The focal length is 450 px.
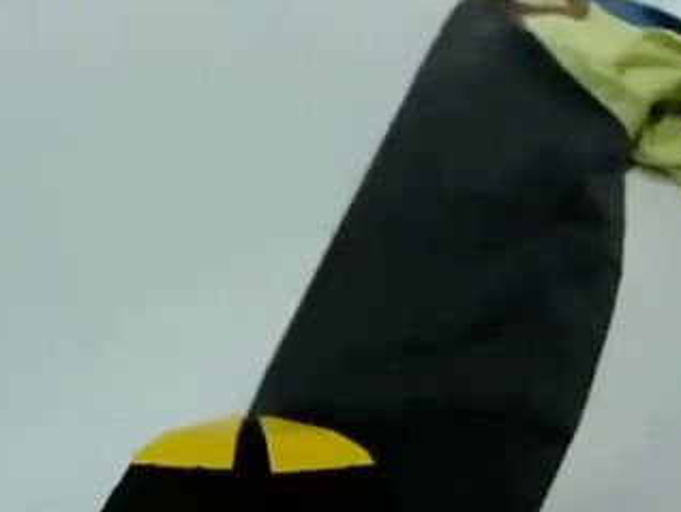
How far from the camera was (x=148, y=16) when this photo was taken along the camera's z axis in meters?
0.290

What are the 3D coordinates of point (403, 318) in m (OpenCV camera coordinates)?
(0.023, 0.022, 0.162)

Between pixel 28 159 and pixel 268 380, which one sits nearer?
pixel 268 380

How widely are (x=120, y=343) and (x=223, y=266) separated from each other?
54 millimetres

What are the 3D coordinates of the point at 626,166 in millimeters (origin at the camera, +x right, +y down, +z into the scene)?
(172, -48, 226)

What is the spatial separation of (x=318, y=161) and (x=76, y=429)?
16.1 centimetres

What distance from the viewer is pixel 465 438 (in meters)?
0.140

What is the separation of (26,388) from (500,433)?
0.595 feet

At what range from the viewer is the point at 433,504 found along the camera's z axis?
0.423 ft

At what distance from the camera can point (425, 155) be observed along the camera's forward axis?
0.206m

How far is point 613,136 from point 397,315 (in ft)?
0.567

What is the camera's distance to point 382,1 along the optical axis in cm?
30.7

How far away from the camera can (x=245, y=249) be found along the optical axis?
19.2 centimetres

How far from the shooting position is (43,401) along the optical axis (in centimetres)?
14.6

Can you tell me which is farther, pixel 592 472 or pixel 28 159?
pixel 28 159

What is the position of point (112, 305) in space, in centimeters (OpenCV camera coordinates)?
(-9.5, 2.2, 17.3)

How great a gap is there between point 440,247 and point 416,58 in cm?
14.6

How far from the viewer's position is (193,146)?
22.1cm

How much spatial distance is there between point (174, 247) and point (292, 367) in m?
0.080

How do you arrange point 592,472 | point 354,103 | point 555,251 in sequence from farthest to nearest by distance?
1. point 354,103
2. point 555,251
3. point 592,472

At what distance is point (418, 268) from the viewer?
173 mm

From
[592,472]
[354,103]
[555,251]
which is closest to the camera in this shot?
[592,472]

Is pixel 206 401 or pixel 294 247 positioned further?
pixel 294 247
